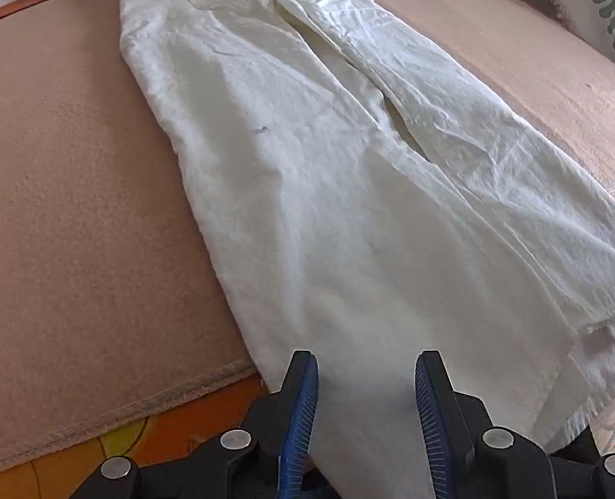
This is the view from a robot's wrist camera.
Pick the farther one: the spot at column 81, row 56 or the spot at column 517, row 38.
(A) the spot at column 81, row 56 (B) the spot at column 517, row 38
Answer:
(B)
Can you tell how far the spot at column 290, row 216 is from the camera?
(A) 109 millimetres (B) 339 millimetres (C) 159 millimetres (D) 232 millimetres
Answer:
(C)
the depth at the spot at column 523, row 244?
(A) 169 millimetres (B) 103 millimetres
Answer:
(A)
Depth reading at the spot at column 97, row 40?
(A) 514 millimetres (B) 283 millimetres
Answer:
(B)
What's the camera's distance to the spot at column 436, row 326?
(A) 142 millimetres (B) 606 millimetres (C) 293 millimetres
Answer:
(A)
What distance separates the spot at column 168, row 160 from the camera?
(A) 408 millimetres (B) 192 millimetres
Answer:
(B)
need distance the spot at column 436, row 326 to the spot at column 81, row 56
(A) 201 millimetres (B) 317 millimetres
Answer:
(B)
